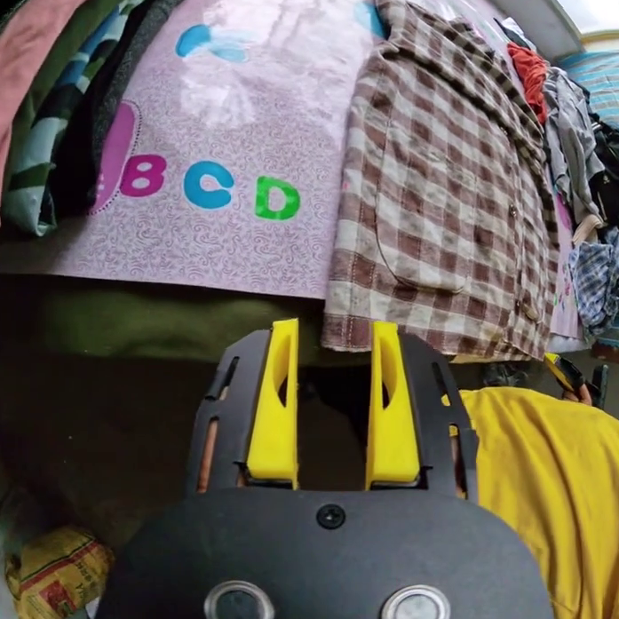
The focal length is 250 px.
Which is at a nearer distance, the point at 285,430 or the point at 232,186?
the point at 285,430

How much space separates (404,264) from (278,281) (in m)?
0.156

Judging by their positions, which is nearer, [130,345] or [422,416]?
[422,416]

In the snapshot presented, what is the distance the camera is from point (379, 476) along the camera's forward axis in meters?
0.057

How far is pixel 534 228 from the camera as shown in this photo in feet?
1.413

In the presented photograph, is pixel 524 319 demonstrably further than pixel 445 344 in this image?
Yes

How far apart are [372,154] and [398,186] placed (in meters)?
0.052

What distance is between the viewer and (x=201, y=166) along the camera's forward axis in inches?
8.08

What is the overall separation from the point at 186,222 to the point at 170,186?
40 millimetres

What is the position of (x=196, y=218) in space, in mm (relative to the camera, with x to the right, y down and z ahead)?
(-102, -82, 206)

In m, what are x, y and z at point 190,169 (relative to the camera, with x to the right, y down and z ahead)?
(-0.112, -0.133, 0.202)

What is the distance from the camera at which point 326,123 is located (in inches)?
9.81

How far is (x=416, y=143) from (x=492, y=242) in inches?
8.18

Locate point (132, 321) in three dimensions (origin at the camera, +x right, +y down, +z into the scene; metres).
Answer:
(-0.164, 0.008, 0.199)

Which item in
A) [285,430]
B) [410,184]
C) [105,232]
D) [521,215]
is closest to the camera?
[285,430]

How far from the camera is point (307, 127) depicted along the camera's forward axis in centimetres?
24.3

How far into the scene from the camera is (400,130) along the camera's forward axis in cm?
27.7

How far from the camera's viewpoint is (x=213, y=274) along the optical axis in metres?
0.214

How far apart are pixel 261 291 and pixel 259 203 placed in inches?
3.39

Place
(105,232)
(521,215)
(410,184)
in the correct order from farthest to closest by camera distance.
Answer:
(521,215) > (410,184) > (105,232)

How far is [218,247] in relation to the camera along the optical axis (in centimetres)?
21.5

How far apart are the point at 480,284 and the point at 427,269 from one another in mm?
128

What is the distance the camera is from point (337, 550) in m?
0.036
